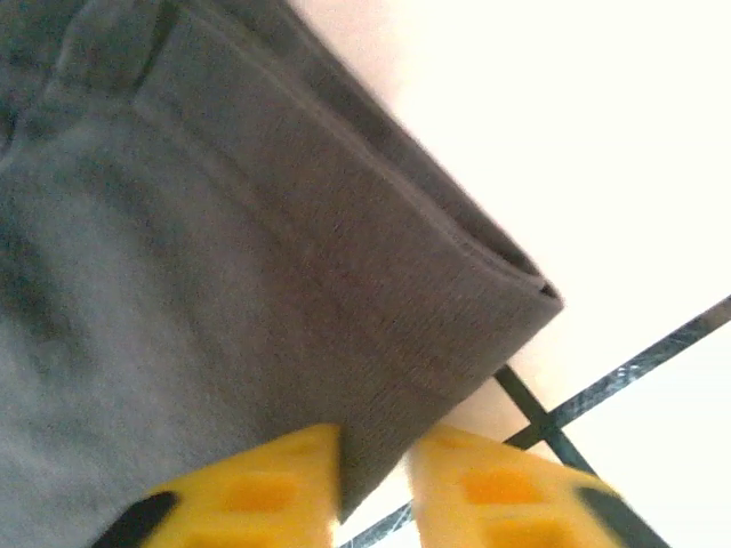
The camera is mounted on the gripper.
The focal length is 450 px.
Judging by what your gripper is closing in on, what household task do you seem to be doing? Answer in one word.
Laundry
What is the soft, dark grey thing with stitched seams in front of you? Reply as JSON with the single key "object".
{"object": "garment"}
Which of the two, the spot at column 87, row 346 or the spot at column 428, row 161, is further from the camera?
the spot at column 87, row 346
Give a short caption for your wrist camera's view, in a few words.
Gripper over grey garment on tiles
